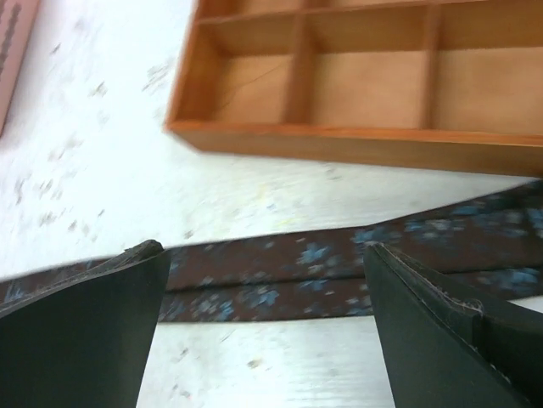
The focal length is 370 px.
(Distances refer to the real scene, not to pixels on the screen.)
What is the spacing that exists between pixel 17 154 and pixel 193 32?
246 millimetres

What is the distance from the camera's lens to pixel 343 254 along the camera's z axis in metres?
0.240

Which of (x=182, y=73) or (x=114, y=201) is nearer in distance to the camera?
(x=182, y=73)

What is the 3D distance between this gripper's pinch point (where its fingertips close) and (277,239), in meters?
0.111

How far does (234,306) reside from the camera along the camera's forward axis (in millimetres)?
261

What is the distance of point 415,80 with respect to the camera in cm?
25.7

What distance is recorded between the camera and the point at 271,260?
0.257 meters

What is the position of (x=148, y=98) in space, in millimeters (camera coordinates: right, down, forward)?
(-115, -98, 341)

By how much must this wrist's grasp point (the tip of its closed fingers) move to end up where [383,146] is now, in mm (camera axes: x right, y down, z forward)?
(70, -53, 72)

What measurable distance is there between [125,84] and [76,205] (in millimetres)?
124

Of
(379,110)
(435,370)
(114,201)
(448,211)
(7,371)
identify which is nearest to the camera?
(7,371)

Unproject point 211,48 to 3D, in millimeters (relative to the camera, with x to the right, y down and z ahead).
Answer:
(-48, -126, 296)

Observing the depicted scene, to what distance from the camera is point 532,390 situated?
0.192 feet

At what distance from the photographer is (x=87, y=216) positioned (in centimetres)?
33.2

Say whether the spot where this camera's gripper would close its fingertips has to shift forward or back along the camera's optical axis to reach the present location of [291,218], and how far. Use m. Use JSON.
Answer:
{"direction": "forward", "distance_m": 0.119}

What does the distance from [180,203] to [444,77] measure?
0.218m

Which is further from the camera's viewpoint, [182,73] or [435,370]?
[182,73]

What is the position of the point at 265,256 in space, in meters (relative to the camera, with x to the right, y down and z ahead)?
(-0.004, 0.037, 0.259)

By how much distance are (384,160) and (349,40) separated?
3.70 inches

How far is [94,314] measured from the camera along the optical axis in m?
0.089

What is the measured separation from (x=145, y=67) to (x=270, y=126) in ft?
0.606

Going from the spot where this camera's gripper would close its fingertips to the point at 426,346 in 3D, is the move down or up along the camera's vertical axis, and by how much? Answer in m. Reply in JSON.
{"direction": "down", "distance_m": 0.018}

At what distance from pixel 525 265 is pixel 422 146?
0.089 meters

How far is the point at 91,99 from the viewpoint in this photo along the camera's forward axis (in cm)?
36.6

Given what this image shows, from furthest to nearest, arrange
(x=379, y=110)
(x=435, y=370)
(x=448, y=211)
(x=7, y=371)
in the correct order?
(x=379, y=110) > (x=448, y=211) > (x=435, y=370) > (x=7, y=371)

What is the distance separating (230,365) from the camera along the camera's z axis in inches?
10.13

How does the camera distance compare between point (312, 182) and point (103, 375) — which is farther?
point (312, 182)
